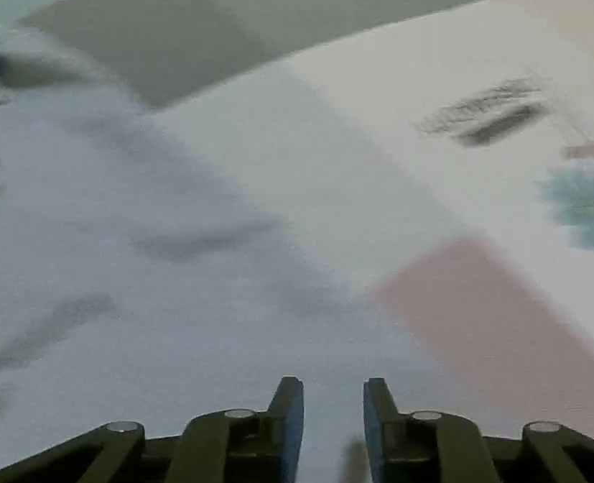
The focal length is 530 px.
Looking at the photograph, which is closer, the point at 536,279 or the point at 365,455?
the point at 365,455

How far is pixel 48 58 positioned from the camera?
1.076 feet

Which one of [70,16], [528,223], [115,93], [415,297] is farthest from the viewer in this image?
[70,16]

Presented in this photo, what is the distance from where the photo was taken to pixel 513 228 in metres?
0.269

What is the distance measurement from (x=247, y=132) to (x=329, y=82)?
7.2cm

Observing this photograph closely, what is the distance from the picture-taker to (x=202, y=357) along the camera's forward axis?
0.701ft

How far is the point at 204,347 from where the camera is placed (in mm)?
217

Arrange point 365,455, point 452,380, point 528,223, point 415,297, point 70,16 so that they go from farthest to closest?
1. point 70,16
2. point 528,223
3. point 415,297
4. point 452,380
5. point 365,455

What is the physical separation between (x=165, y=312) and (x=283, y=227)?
67 mm

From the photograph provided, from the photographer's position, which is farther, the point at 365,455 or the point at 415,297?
the point at 415,297

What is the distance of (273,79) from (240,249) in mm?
148

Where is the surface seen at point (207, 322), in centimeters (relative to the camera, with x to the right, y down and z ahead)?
(-3.8, 3.4, 22.3)

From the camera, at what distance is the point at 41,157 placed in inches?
11.49

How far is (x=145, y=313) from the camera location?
0.227 meters

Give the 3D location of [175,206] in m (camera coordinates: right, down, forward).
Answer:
(-0.060, -0.018, 0.261)

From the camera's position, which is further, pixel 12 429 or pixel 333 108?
pixel 333 108

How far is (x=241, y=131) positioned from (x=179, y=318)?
0.421 feet

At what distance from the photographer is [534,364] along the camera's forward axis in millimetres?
218

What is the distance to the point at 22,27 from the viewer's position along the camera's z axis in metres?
0.414

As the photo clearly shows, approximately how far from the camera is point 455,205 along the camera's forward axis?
27.6 centimetres

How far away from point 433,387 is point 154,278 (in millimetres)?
131

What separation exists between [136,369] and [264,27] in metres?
0.279

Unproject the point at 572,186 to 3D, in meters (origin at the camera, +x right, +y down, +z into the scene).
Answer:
(0.164, -0.035, 0.290)
